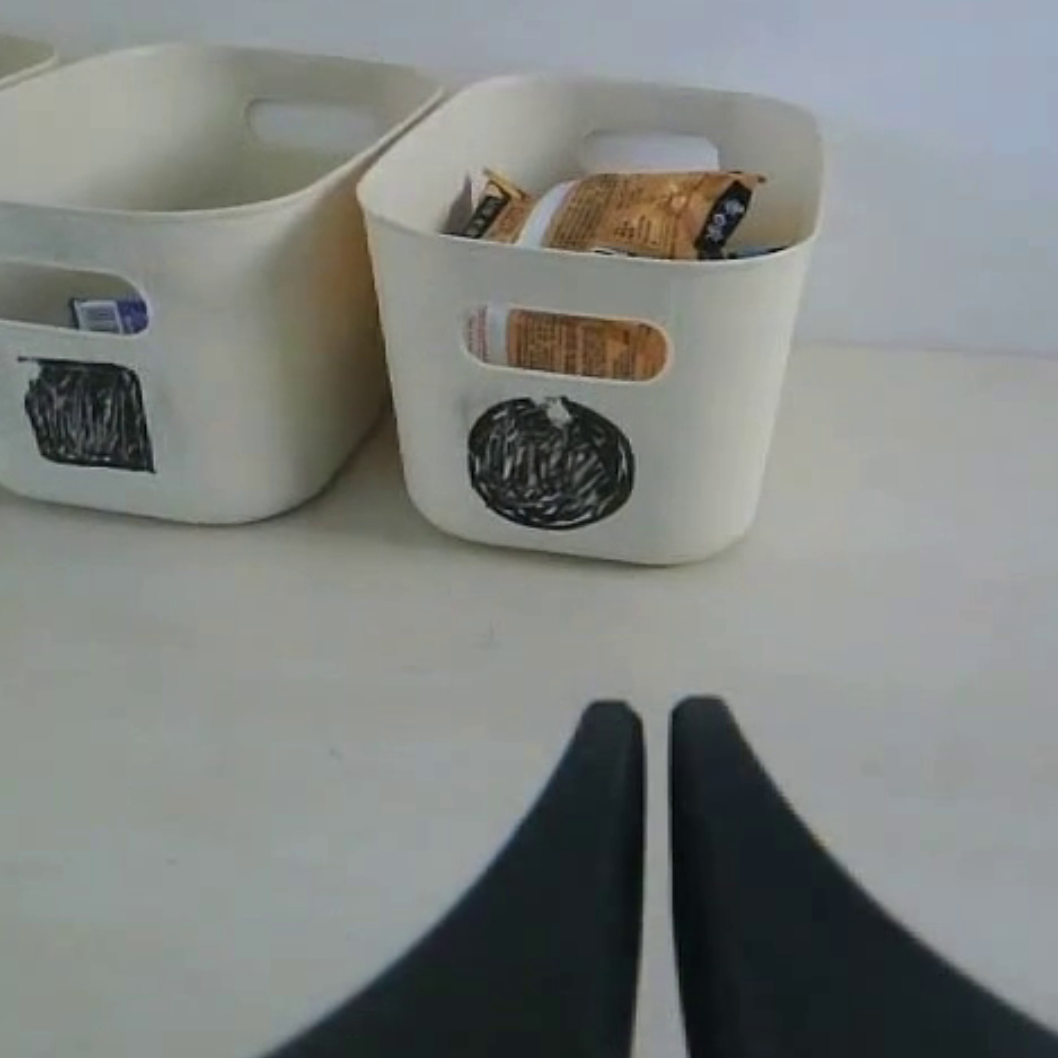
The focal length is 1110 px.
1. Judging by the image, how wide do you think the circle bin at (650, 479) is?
6.2 in
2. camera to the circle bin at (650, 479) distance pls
17.4 in
